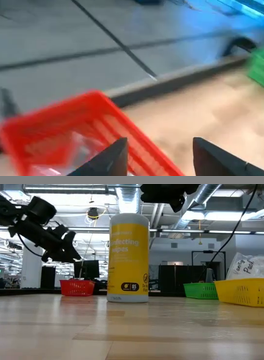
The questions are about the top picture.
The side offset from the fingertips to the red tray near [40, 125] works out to 120 millimeters left.
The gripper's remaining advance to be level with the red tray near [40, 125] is 92 millimeters.
